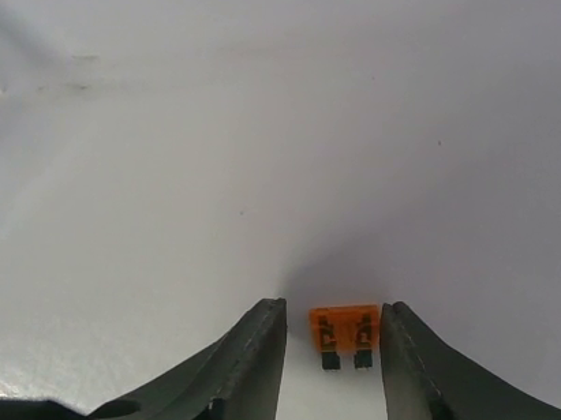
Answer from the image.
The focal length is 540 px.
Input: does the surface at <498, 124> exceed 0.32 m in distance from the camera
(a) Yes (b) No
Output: (b)
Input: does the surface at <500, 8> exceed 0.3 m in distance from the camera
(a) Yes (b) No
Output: (b)
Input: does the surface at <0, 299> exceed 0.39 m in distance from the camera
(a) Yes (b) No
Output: (b)
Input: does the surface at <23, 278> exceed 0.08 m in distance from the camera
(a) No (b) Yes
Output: (b)
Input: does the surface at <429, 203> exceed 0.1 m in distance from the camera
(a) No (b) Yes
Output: (b)
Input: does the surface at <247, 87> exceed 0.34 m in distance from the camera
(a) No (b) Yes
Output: (a)
